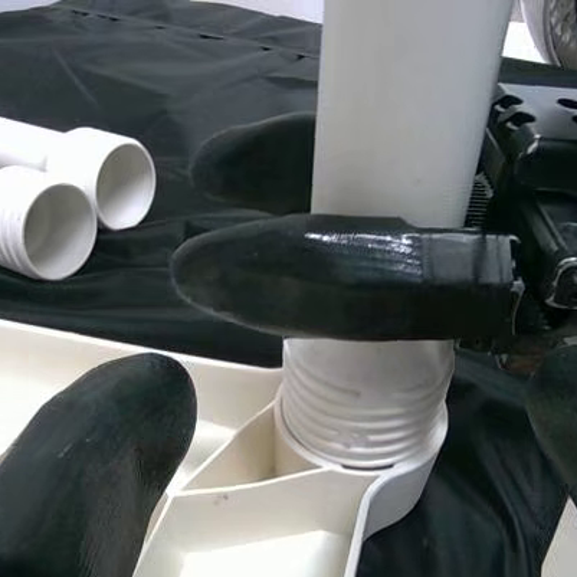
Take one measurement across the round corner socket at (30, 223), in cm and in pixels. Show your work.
Physical size ≈ 4.1 cm
Endpoints: (12, 270), (49, 176)
Size in pixels = sqrt((49 - 12)^2 + (270 - 176)^2) = 101 px
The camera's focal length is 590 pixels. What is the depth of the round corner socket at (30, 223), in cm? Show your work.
Depth = focal length * physical size / size in pixels = 590 * 4.1 / 101 = 24.0 cm
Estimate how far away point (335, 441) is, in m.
0.15
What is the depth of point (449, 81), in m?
0.10
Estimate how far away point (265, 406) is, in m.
0.18
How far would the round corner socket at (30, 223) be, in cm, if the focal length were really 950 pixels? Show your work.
Depth = focal length * physical size / size in pixels = 950 * 4.1 / 101 = 38.6 cm
